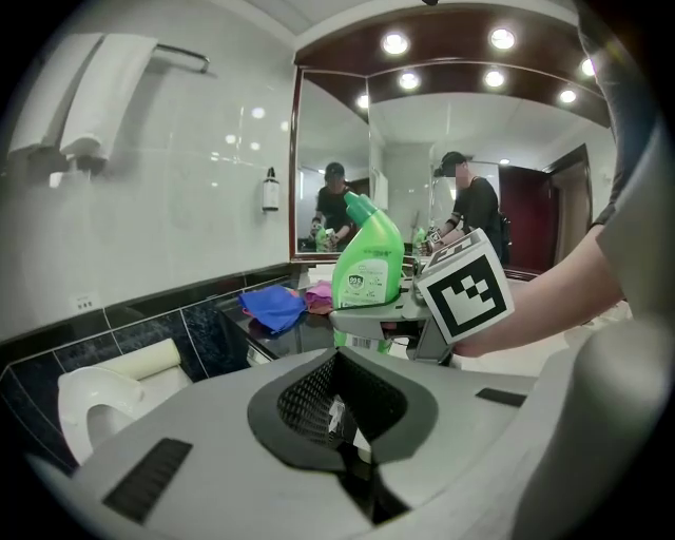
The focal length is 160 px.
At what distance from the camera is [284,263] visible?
70.8cm

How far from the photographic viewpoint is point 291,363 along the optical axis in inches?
3.35

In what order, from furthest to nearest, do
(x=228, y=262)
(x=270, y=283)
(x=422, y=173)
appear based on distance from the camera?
(x=422, y=173)
(x=270, y=283)
(x=228, y=262)

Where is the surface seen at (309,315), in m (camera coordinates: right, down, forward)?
(-0.078, 0.141, 0.455)

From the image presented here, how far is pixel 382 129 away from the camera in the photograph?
1461 mm

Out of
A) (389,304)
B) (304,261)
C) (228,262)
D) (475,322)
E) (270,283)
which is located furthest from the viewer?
(304,261)

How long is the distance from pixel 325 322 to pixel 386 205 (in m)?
1.830

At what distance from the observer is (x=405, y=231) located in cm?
197.1

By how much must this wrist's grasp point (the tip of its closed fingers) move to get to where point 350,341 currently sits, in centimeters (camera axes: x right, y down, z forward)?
(1.2, 4.5, 9.4)

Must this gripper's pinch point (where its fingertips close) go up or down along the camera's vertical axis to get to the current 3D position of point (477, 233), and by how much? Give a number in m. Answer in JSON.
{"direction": "up", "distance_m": 0.084}

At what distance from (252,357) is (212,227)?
42.0cm

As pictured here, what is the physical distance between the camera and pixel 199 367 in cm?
41.2

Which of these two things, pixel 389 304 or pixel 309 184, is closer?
pixel 389 304

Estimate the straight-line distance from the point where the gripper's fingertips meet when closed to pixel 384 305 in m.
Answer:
0.073

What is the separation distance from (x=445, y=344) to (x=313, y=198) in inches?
30.99

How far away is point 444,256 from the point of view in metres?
0.125

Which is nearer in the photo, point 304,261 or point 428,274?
point 428,274

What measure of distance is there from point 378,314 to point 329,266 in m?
0.582

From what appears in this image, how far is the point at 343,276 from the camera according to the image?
7.15 inches

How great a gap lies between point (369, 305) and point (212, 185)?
57.2cm

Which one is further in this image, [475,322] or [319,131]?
[319,131]

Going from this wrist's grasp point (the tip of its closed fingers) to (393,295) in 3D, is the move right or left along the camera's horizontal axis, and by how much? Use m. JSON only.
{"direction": "right", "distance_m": 0.057}

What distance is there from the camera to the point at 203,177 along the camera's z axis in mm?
367

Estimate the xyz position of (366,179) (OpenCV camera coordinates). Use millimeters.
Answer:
(171, -498, 824)

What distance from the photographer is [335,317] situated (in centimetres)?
18.0

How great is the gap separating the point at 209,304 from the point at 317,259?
0.488 meters

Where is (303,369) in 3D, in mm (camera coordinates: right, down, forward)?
(-18, 56, 78)
